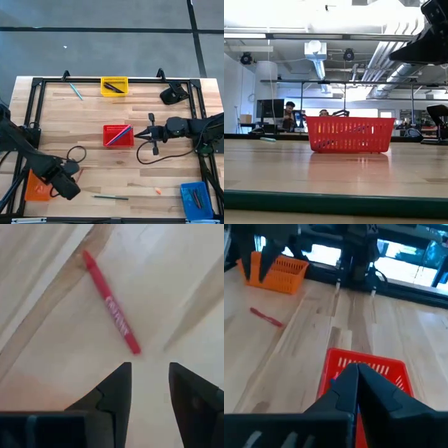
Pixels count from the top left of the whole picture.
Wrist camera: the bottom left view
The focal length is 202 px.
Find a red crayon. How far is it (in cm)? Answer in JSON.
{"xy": [111, 310], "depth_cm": 16.3}
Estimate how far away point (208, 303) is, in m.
0.181
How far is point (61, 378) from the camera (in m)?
0.167
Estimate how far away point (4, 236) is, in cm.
14.0
